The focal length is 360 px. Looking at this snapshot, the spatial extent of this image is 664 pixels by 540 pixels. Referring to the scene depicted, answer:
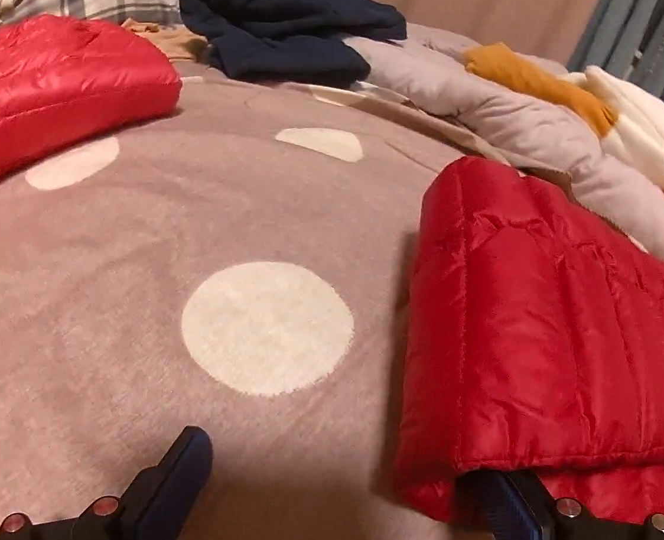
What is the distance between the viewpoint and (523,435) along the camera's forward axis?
79mm

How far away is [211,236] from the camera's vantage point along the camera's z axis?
6.80 inches

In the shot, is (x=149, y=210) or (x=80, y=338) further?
(x=149, y=210)

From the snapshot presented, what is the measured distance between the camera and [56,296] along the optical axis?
125 mm

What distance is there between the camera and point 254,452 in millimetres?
103

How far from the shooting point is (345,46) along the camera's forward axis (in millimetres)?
449

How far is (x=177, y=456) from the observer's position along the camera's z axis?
0.081 metres

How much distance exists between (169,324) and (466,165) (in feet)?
0.509

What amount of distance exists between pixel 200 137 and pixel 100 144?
7.8cm

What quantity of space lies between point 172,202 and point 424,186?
181 mm

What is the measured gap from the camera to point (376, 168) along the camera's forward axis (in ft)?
0.896

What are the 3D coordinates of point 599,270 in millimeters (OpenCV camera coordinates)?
(119, -5, 132)

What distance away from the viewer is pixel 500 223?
139 millimetres

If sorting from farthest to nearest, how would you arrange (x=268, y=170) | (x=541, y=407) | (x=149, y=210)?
(x=268, y=170)
(x=149, y=210)
(x=541, y=407)

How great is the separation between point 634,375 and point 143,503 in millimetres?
165

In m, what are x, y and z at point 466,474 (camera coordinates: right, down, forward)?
(0.039, 0.057, 0.087)

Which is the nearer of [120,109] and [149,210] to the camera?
[149,210]

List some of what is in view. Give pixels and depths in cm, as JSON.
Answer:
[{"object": "crumpled navy garment", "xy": [281, 31], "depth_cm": 42.7}, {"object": "folded panel", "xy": [565, 343], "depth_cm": 10.2}]
